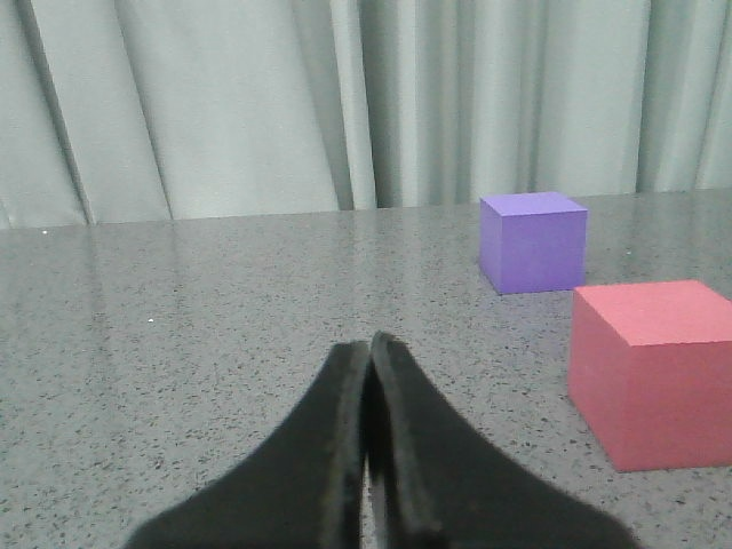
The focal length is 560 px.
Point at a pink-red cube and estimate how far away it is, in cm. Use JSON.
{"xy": [658, 372], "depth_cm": 21.8}
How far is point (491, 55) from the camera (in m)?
0.617
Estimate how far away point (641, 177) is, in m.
0.679
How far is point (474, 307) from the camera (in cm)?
39.0
